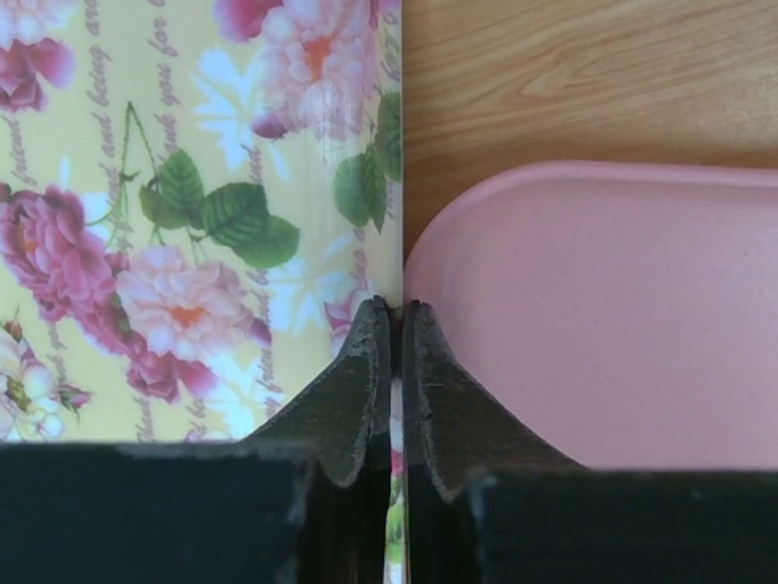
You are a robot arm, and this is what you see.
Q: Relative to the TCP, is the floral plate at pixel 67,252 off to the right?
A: Nope.
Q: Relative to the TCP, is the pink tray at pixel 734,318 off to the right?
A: Yep.
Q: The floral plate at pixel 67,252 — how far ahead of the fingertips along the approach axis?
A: 2.0 cm.
